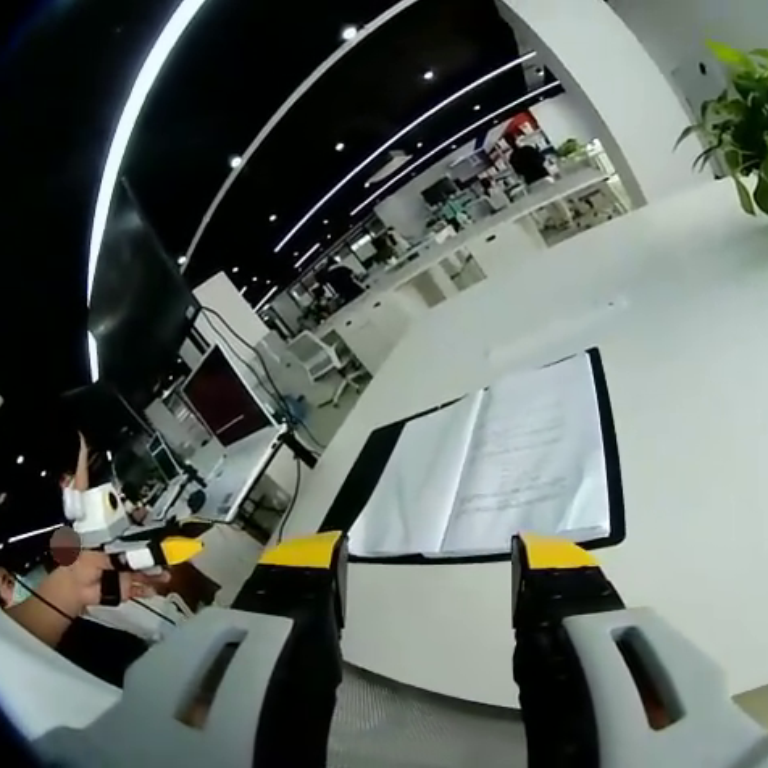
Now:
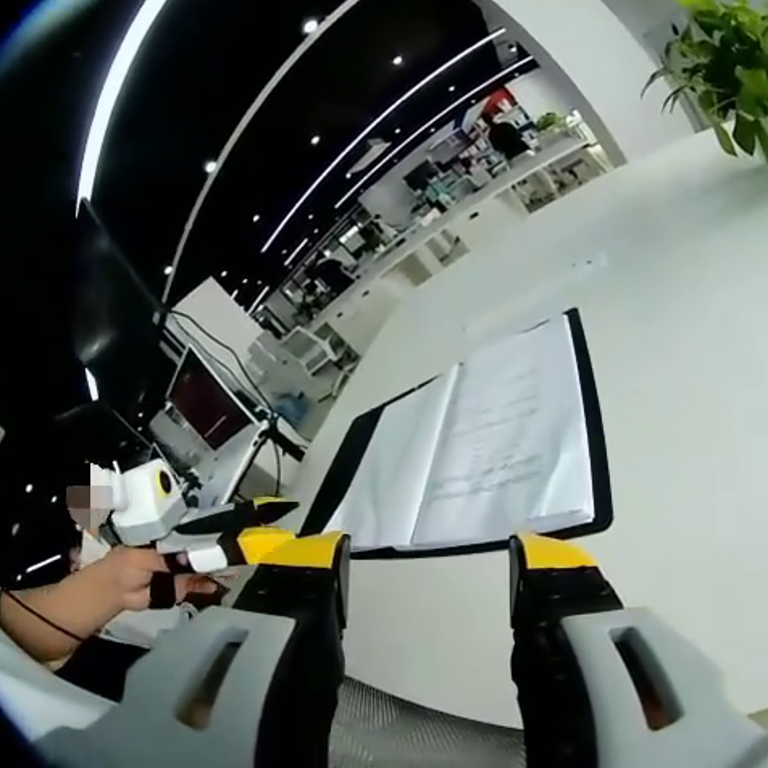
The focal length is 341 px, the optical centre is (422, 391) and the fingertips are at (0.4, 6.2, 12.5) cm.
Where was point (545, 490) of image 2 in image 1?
[569, 509]
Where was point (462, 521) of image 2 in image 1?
[490, 533]
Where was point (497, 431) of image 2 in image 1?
[525, 455]
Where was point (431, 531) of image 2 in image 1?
[460, 541]
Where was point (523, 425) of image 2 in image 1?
[549, 450]
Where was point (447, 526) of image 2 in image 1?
[476, 537]
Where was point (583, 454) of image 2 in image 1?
[602, 478]
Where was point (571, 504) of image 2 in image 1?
[591, 521]
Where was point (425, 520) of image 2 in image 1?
[454, 530]
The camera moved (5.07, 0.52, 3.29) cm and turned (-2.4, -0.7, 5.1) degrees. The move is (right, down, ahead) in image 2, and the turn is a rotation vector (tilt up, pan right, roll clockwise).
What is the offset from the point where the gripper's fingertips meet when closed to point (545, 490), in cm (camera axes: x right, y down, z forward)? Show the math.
Same point in image 1: (569, 509)
Lens distortion: too large to triangulate
Depth: about 25.5 cm
Right of the camera: about 10.0 cm
Down from the camera: about 8.0 cm
From the fingertips = (right, down, depth) - fingertips = (10.0, 8.0, 25.5) - (0.4, 6.2, 12.5) = (9.6, 1.8, 13.0) cm
Would closing now pinch that exact spot? no
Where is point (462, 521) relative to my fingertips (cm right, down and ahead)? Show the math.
Same point in image 1: (490, 533)
Lens distortion: too large to triangulate
Depth: about 29.5 cm
Right of the camera: about 3.6 cm
Down from the camera: about 12.0 cm
From the fingertips = (right, down, depth) - fingertips = (3.6, 12.0, 29.5) - (0.4, 6.2, 12.5) = (3.2, 5.8, 17.0) cm
Would closing now pinch that exact spot? no
